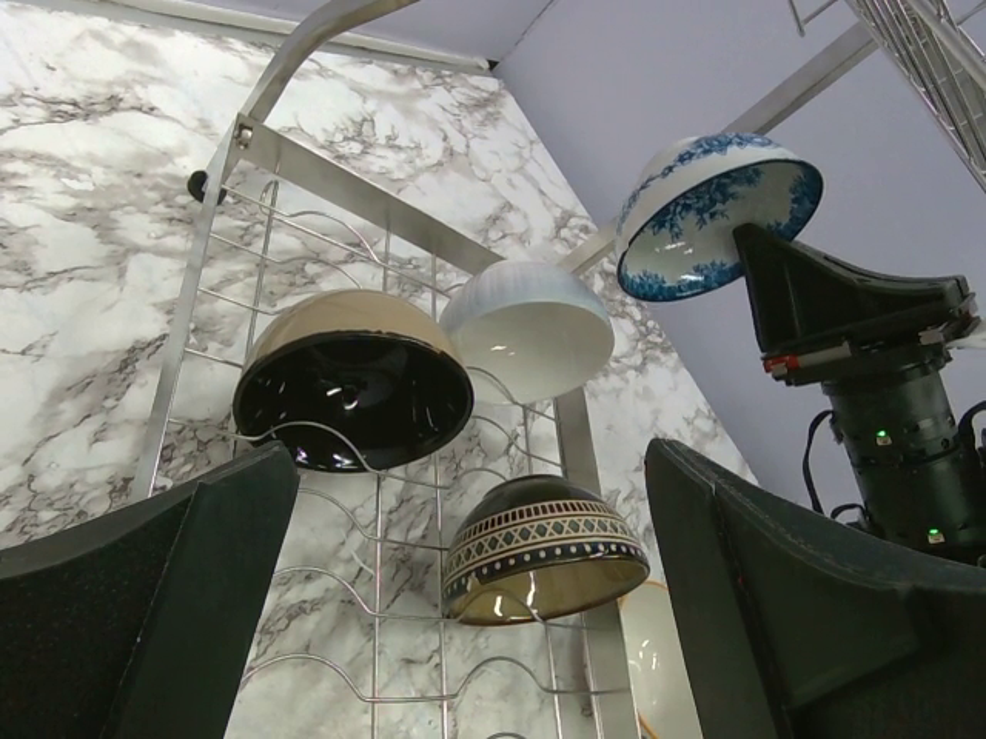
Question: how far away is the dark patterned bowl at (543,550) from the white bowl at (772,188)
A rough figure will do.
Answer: 23 centimetres

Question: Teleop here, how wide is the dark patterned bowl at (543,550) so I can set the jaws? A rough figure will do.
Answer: 10 centimetres

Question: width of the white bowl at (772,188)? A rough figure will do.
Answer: 11 centimetres

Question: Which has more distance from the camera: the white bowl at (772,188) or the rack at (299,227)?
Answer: The rack

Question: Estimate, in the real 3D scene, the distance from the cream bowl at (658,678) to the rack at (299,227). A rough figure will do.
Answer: 43 centimetres

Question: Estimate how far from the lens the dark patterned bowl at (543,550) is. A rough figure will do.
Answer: 29 centimetres

